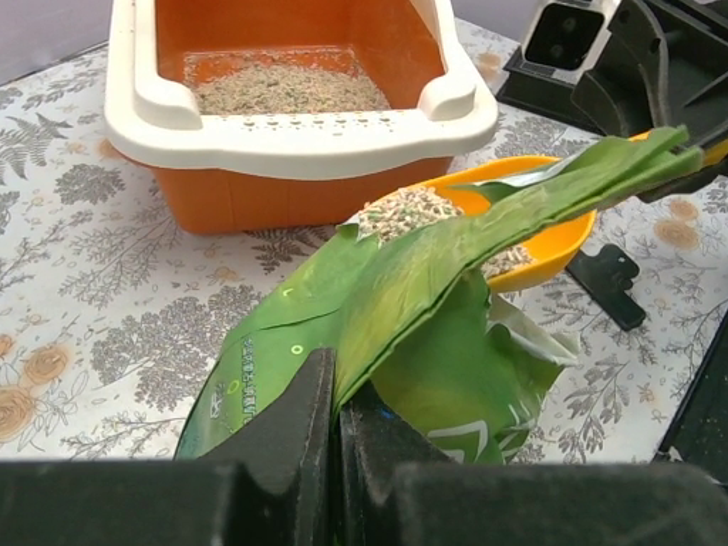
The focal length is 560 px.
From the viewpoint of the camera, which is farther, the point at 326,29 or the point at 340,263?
the point at 326,29

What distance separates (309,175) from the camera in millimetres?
374

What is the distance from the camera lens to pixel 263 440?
3.33 inches

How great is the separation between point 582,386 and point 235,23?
53.8 centimetres

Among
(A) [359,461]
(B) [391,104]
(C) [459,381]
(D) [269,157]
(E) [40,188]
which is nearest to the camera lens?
(A) [359,461]

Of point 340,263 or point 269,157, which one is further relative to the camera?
point 269,157

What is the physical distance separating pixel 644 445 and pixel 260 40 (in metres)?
0.58

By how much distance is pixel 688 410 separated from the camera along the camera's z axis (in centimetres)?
39.5

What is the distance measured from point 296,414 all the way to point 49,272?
0.40 m

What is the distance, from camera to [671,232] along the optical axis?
1.713 feet

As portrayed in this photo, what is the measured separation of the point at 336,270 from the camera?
191 millimetres

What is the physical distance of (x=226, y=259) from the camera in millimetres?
448

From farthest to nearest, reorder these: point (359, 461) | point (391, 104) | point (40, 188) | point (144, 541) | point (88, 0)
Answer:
point (88, 0)
point (391, 104)
point (40, 188)
point (359, 461)
point (144, 541)

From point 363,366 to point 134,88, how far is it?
0.32 m

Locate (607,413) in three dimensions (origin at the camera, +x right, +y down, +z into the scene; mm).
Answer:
(168, 97, 385)

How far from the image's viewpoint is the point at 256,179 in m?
0.40

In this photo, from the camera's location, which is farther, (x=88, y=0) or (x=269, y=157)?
(x=88, y=0)

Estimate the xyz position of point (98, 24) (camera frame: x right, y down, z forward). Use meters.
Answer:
(-0.330, -0.308, 0.688)

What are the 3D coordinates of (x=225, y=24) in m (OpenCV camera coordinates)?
(-0.160, -0.285, 0.646)

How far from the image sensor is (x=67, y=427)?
340 millimetres

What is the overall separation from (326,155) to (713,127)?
21.4cm

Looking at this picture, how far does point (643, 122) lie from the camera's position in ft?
1.06

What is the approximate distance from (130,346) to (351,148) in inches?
8.14
